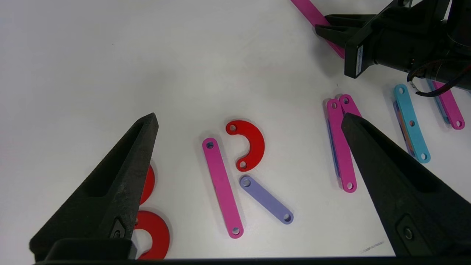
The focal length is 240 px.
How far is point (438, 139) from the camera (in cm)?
35.5
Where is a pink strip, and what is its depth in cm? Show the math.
Location: (218, 173)
Edge pixels: (207, 138), (237, 238)
Apparent size = sqrt((237 - 207)^2 + (238 - 138)^2) = 104 px
Actual size: about 13.2 cm
Distance = focal length * actual size / apparent size = 240 * 13.2 / 104 = 30.5 cm
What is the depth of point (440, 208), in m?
0.071
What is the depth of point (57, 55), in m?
0.305
